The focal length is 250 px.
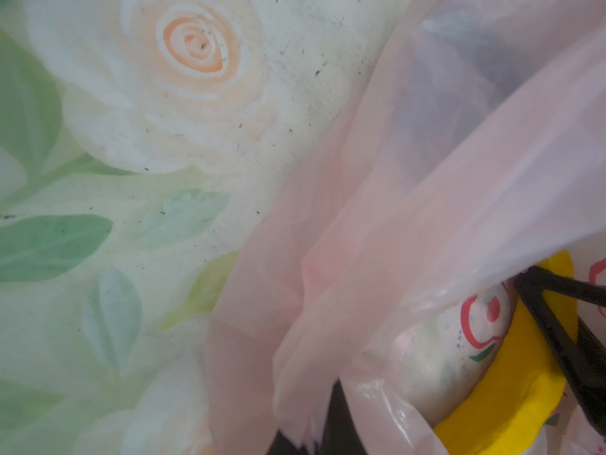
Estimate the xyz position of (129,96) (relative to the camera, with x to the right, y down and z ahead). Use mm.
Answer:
(-73, -53, 112)

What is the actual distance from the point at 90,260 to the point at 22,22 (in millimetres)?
90

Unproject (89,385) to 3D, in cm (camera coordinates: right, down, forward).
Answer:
(-8.2, 5.7, 10.6)

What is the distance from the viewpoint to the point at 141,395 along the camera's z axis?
0.363ft

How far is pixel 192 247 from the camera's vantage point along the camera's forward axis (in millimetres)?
118

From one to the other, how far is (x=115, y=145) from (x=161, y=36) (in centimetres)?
5.0

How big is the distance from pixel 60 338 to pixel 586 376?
0.235 metres

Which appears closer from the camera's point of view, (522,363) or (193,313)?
(193,313)

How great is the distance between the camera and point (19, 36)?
102 mm

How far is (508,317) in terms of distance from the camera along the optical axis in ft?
0.566

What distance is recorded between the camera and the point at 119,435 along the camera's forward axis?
0.355 feet

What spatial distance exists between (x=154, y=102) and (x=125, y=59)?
1.9 cm

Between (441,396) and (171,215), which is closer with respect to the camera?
(171,215)

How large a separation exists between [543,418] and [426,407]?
60mm

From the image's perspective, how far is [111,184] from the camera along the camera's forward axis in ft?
0.359

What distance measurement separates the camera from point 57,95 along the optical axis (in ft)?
0.344

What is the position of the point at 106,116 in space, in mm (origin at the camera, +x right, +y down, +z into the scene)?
(-81, -43, 109)

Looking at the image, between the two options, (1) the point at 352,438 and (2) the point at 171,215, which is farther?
(2) the point at 171,215

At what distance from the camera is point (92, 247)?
0.351ft

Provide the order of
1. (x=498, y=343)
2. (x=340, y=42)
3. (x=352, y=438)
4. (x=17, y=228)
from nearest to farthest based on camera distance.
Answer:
(x=352, y=438) < (x=17, y=228) < (x=340, y=42) < (x=498, y=343)

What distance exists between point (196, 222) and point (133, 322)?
4.5 cm

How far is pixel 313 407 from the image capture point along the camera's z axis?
6.9 centimetres

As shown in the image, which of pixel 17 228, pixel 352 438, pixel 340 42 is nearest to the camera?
pixel 352 438
